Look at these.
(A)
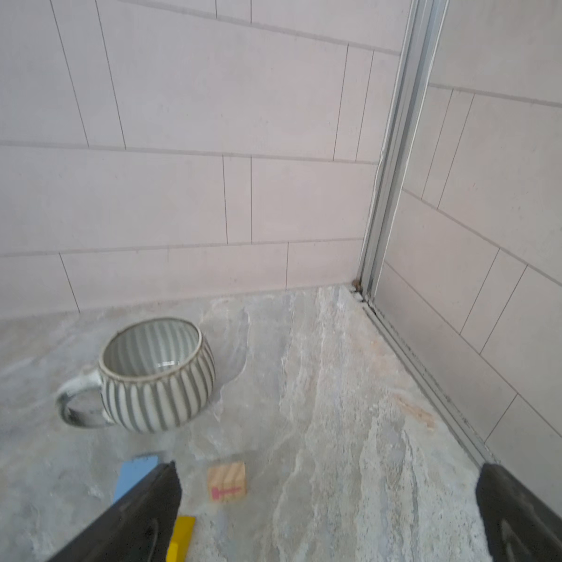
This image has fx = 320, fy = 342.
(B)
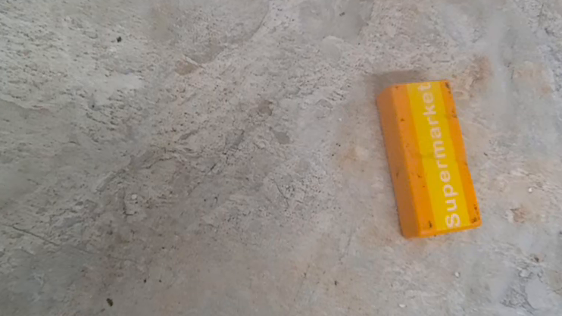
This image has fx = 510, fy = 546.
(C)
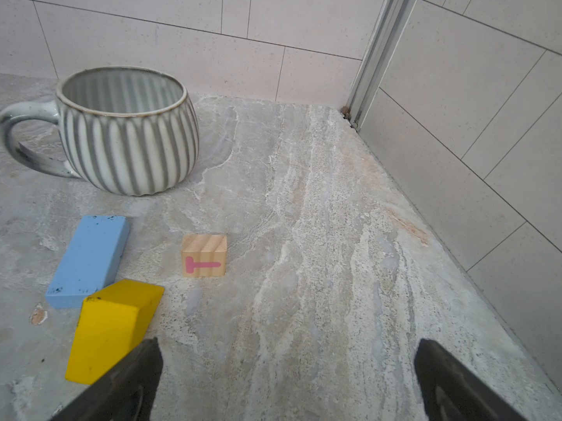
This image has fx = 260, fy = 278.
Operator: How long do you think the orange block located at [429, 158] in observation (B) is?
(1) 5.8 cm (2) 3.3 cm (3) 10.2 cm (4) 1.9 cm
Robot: 1
